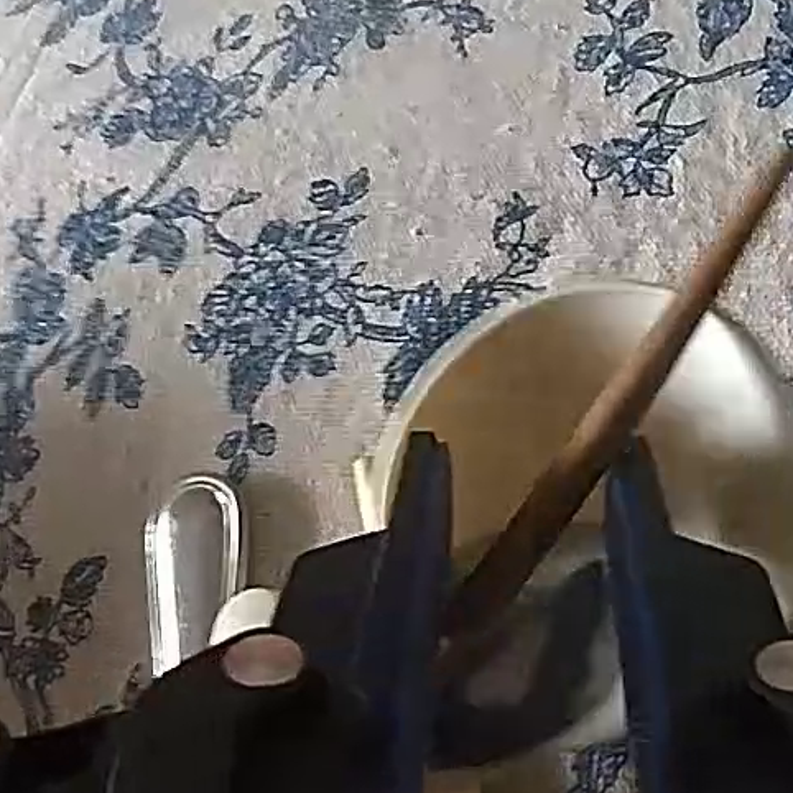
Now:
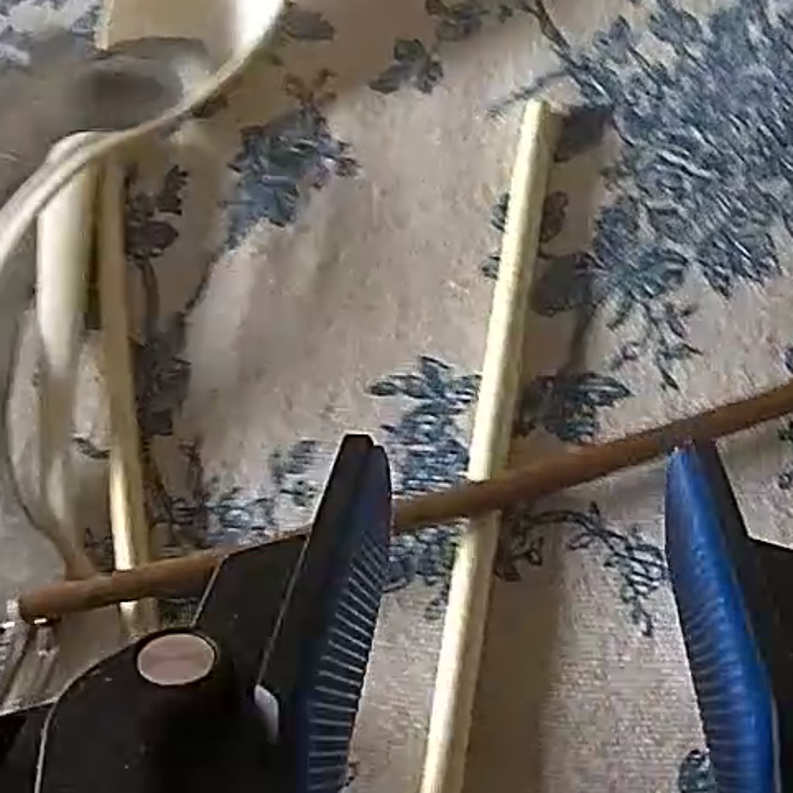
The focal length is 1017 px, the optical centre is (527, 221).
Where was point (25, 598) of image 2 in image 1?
out of view
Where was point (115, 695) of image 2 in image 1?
on the gripper
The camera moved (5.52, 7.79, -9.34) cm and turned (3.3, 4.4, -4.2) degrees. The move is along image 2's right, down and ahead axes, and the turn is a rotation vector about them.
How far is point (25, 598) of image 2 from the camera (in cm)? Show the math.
Same point in image 1: out of view, so can't triangulate
Estimated depth ≈ 15.9 cm
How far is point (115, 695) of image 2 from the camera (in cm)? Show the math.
Same point in image 1: it moves with the camera, so can't triangulate
Estimated depth ≈ 7.2 cm
